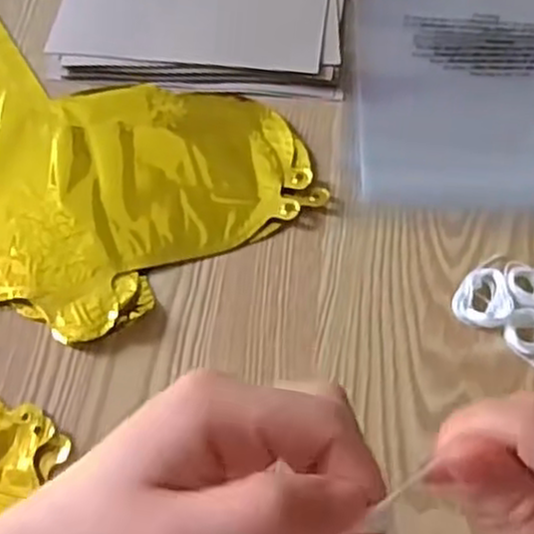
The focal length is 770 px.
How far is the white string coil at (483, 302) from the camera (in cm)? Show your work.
Edge pixels: (489, 265), (489, 330)
Real size ≈ 3.6 cm
Size in pixels = 330 − 265 = 65 px
Distance = focal length × real size / size in pixels = 770 × 3.6 / 65 = 42.6 cm
